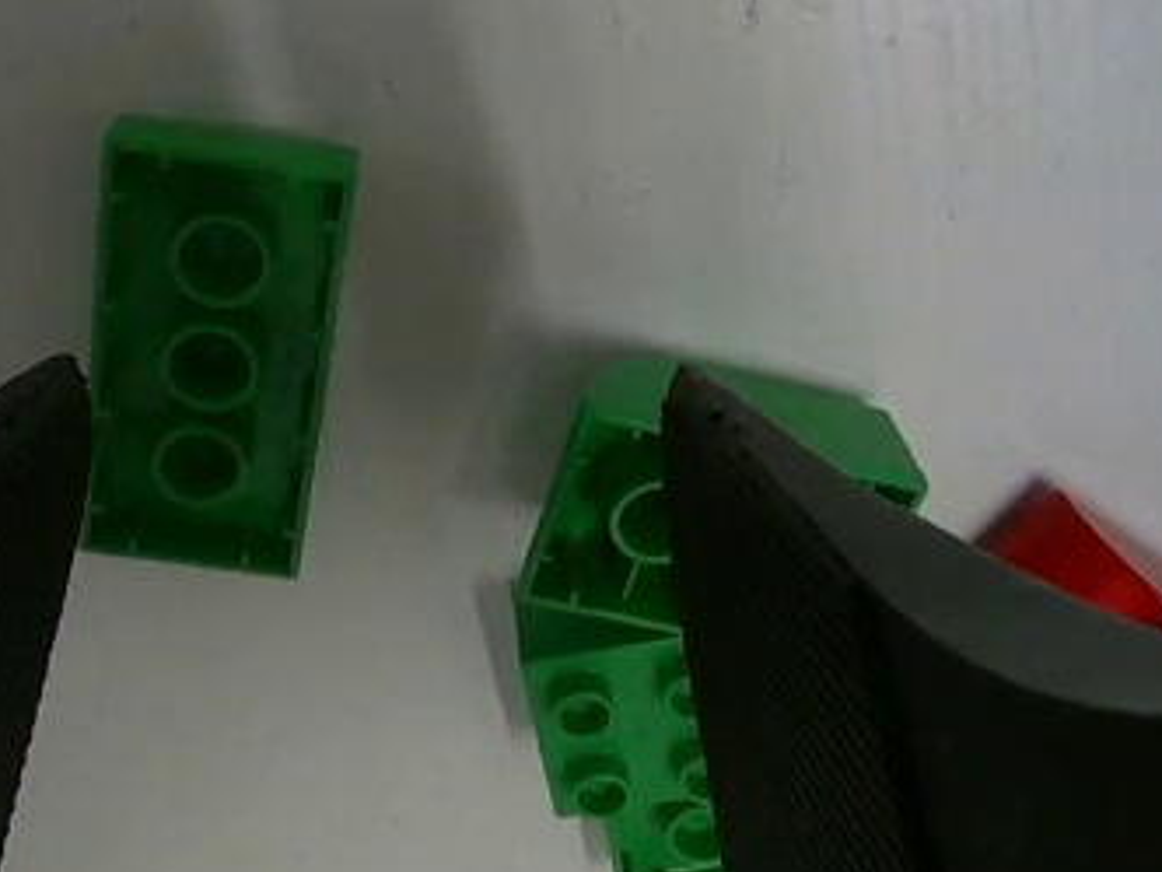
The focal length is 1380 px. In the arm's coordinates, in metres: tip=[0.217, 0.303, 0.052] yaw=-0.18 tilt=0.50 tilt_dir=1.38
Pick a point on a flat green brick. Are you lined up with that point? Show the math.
Flat green brick: pixel (215, 344)
Spot straight below the gripper: (381, 244)
Error right in the picture ≈ -0.022 m
Error up in the picture ≈ -0.012 m
Picture right, in the arm's axes = (cos(yaw), sin(yaw)) = (cos(-0.18), sin(-0.18)) = (0.984, -0.179)
Picture up, in the arm's axes = (-sin(yaw), cos(yaw)) = (0.179, 0.984)
Move = error right · picture right + error up · picture up = -0.022 · (0.984, -0.179) + (-0.012) · (0.179, 0.984) = (-0.024, -0.008) m
New position = tip + move = (0.217, 0.303) + (-0.024, -0.008) = (0.193, 0.295) m
Length of the move = √((-0.024)² + (-0.008)²) = 0.025 m
Lined up (within 0.02 m)? 0.025 ≥ 0.02, so no
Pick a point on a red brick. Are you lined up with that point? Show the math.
Red brick: pixel (1111, 565)
Spot straight below the gripper: (381, 244)
Error right in the picture ≈ 0.103 m
Error up in the picture ≈ -0.042 m
Picture right, in the arm's axes = (cos(yaw), sin(yaw)) = (cos(-0.18), sin(-0.18)) = (0.984, -0.179)
Picture up, in the arm's axes = (-sin(yaw), cos(yaw)) = (0.179, 0.984)
Move = error right · picture right + error up · picture up = 0.103 · (0.984, -0.179) + (-0.042) · (0.179, 0.984) = (0.094, -0.060) m
New position = tip + move = (0.217, 0.303) + (0.094, -0.060) = (0.311, 0.243) m
Length of the move = √(0.094² + (-0.060)²) = 0.112 m
Lined up (within 0.02 m)? 0.112 ≥ 0.02, so no
